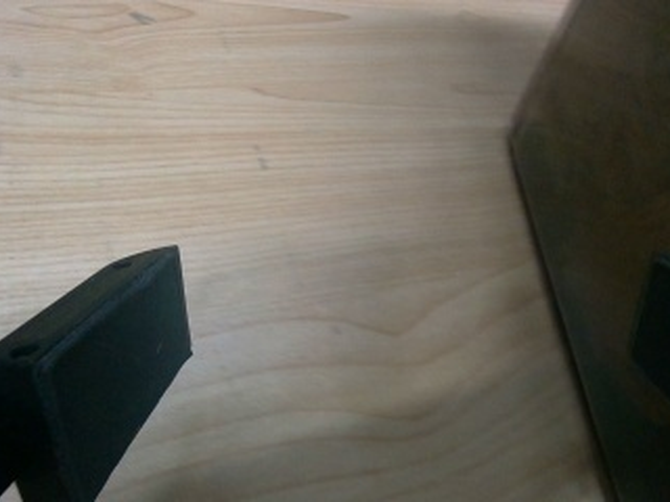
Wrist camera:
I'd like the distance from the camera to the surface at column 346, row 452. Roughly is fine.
0.12 m
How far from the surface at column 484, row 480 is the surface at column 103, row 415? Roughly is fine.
0.10 m
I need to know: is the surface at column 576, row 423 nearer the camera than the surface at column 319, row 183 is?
yes
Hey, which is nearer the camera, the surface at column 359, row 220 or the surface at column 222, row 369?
the surface at column 222, row 369
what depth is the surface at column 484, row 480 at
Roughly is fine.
0.12 m
